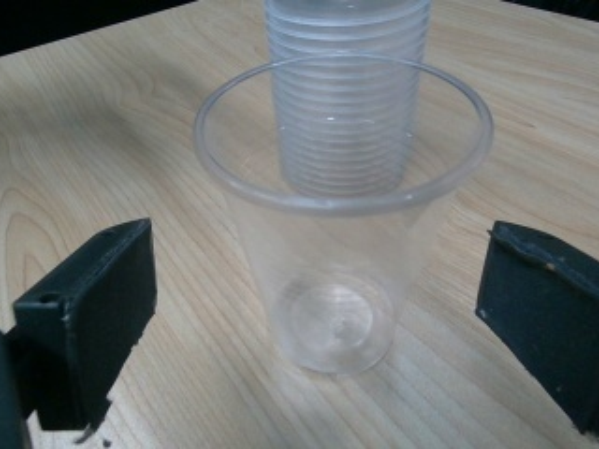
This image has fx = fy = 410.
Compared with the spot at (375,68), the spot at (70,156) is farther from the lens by 0.102 metres.
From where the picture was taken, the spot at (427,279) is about 0.179 metres away.
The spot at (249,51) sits 0.367 metres from the camera.
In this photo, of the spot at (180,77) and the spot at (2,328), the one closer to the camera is the spot at (2,328).
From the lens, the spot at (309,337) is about 0.133 metres away.
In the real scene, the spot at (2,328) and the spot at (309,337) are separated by 0.135 metres, point to point.
